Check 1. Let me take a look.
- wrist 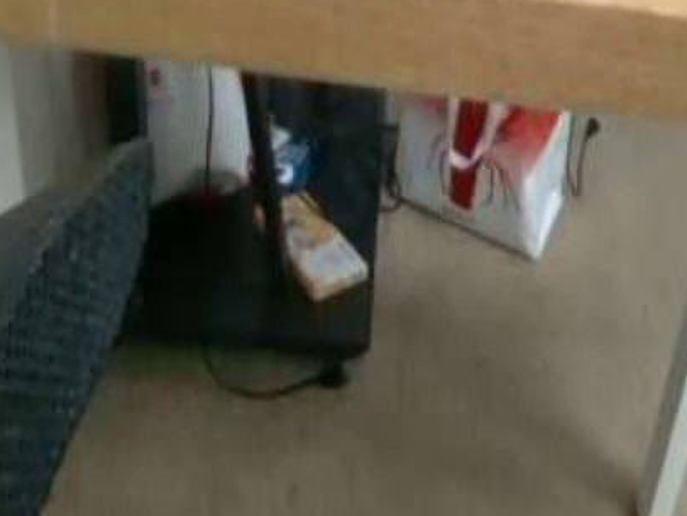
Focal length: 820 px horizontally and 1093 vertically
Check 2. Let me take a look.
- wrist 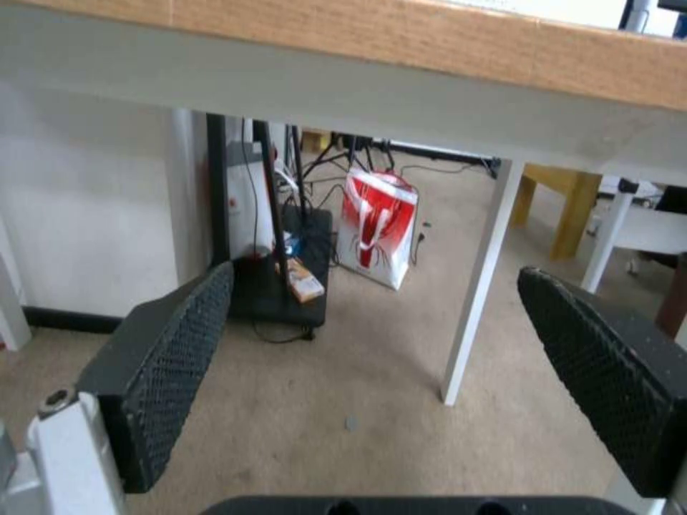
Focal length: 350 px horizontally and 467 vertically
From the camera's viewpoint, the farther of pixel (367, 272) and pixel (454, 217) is pixel (454, 217).
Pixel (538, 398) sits 1062 millimetres from the camera.
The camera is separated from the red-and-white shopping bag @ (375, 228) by 1329 millimetres.
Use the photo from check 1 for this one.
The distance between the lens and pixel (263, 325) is 1148 millimetres.
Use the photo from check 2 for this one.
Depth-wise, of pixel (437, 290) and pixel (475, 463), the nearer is pixel (475, 463).
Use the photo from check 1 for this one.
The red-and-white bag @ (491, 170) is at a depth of 1369 millimetres.
